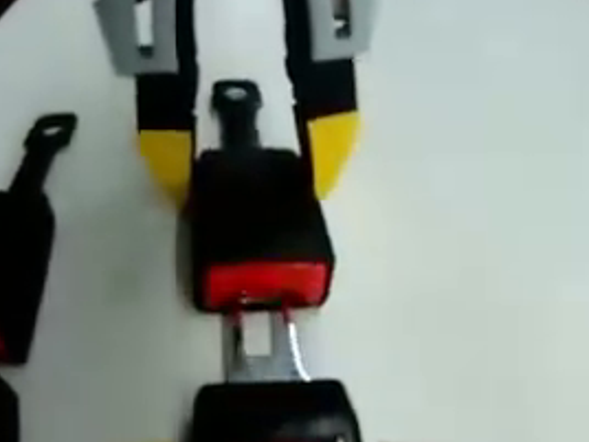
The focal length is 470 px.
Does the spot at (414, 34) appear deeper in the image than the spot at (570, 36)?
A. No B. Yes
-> A
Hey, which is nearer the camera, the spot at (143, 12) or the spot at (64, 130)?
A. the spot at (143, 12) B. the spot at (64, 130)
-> B
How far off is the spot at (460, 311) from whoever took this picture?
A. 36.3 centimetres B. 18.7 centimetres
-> B
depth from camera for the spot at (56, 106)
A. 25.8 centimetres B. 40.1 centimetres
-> A
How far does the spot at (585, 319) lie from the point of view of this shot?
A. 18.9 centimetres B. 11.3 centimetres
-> A
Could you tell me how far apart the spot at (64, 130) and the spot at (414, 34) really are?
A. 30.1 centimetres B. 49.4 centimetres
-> A
